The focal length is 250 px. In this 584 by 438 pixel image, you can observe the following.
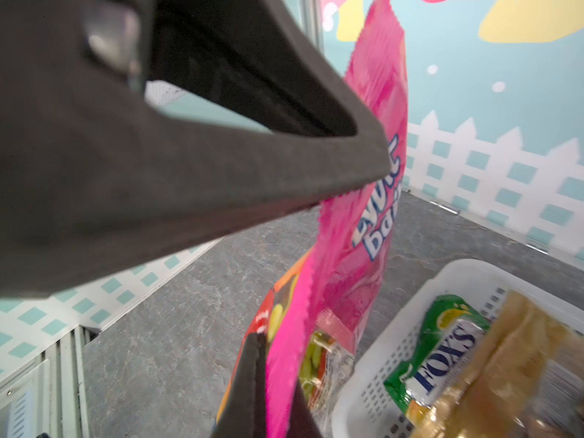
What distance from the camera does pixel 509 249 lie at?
1.501ft

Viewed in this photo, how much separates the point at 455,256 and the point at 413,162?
20.7 cm

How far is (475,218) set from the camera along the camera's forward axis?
0.527m

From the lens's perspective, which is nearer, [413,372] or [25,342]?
[413,372]

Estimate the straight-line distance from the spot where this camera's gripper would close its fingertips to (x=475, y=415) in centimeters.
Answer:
24.2

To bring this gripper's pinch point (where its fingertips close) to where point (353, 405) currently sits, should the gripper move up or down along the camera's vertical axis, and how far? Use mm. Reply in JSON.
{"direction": "down", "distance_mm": 128}

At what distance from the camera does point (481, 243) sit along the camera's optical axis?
18.54 inches

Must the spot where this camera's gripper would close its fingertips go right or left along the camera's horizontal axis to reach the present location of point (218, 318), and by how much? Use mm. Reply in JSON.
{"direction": "left", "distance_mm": 129}

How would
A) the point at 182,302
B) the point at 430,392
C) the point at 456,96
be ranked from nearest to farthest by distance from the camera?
1. the point at 430,392
2. the point at 456,96
3. the point at 182,302

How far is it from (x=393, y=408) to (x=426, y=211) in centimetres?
34.0

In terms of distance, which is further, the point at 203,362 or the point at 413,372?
the point at 203,362

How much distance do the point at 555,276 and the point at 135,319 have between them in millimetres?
725

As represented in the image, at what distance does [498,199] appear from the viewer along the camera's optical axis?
49.0 cm

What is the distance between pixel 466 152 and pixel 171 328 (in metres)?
0.626

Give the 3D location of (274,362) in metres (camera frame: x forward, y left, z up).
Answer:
(0.075, 0.006, -0.040)

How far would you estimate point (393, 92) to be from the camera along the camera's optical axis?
105 millimetres

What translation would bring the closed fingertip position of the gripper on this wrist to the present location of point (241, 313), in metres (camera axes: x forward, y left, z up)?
(0.357, 0.087, -0.115)

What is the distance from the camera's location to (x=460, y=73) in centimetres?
42.0

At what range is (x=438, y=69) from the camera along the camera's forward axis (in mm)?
438

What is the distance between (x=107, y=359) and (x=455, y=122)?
0.752 m

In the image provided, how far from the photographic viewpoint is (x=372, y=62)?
91mm

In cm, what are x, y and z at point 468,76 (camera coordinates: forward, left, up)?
(41.5, -27.3, 21.0)

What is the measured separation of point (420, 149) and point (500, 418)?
17.19 inches

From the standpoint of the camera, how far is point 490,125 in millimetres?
432

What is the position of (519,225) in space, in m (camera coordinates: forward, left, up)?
(0.489, -0.402, -0.010)

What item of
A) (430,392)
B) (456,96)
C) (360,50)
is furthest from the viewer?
(456,96)

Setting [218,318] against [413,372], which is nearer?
[413,372]
